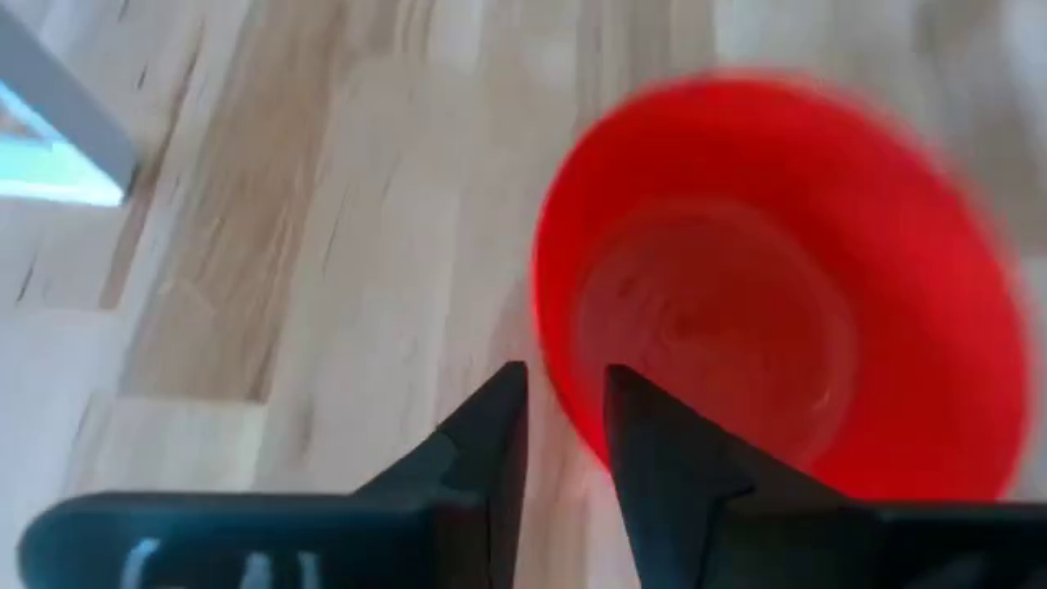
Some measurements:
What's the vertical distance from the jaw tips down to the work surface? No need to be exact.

0.03 metres

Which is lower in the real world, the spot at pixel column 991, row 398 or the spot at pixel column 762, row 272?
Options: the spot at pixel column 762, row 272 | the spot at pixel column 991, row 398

the spot at pixel column 762, row 272

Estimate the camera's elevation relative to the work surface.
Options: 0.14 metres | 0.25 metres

0.14 metres

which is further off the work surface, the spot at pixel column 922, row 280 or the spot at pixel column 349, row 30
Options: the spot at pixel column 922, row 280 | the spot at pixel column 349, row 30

the spot at pixel column 922, row 280

